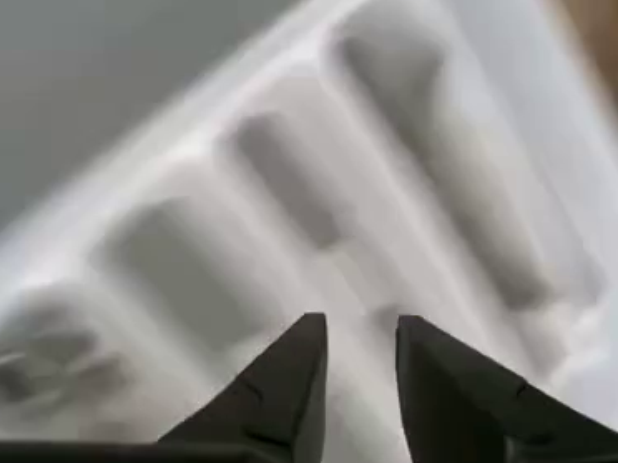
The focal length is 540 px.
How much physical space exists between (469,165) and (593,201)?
0.099 meters

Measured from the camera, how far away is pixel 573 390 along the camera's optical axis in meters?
0.321

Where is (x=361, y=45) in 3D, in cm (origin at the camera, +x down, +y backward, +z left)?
(-8.2, -24.0, -2.3)

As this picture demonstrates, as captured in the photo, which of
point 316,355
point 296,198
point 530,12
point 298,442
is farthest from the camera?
point 530,12

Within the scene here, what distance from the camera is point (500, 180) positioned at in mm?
270

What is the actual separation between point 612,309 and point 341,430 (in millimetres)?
205

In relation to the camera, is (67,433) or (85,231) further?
(67,433)

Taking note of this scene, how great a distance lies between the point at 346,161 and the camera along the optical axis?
0.230m

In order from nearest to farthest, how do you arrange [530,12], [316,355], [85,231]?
[316,355] < [85,231] < [530,12]

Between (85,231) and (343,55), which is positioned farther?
(343,55)

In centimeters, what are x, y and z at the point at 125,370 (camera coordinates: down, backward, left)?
(5.2, -19.7, 6.9)

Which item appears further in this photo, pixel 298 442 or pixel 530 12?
pixel 530 12

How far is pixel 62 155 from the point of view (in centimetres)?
19.6

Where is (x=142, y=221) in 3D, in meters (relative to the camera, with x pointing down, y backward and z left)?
(-0.004, -0.209, 0.066)

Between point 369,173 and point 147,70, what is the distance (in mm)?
99

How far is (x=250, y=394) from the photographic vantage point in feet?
0.228

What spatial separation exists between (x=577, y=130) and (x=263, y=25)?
0.176m

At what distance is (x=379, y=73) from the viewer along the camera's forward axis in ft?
0.834

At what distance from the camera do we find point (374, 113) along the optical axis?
25.3 centimetres

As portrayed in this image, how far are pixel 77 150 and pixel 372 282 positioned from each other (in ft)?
0.460

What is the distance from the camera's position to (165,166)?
176mm

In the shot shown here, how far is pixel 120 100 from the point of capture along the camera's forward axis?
0.208m

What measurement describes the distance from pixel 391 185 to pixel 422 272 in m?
0.050
